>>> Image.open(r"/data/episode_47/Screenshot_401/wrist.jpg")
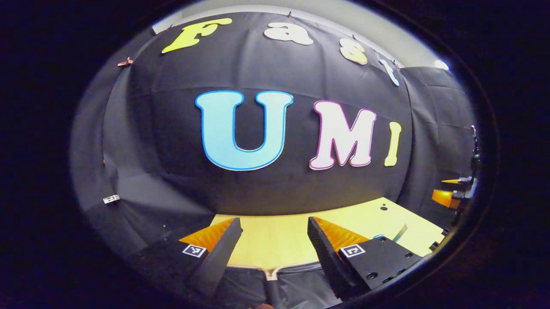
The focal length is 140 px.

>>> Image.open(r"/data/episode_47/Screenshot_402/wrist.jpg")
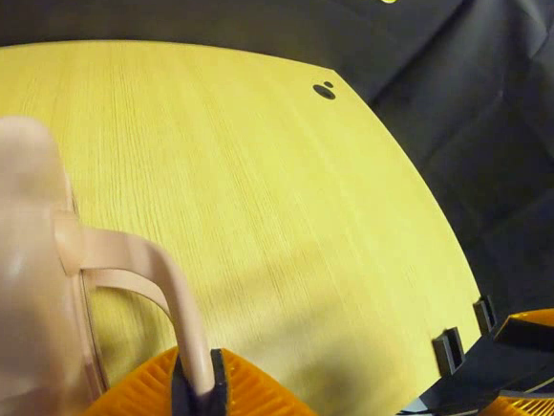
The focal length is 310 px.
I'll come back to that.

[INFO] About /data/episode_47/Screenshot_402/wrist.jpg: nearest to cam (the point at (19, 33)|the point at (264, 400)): The point at (264, 400)
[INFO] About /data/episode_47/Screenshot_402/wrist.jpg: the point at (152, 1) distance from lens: 317 millimetres
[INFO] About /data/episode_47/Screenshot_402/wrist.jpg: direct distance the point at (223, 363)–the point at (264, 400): 33 millimetres
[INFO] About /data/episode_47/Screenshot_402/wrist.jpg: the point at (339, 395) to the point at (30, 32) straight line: 622 millimetres
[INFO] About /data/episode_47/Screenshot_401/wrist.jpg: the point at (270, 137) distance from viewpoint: 464 millimetres
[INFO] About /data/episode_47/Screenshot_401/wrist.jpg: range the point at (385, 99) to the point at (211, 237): 923 millimetres
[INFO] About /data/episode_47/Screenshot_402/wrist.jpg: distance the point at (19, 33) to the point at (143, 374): 491 millimetres
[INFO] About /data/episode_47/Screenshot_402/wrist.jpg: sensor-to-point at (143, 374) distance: 95 millimetres
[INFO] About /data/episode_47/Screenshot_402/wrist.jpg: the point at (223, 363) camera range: 113 millimetres
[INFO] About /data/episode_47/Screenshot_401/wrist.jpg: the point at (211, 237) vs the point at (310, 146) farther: The point at (310, 146)
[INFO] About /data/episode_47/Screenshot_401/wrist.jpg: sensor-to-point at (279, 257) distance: 360 millimetres
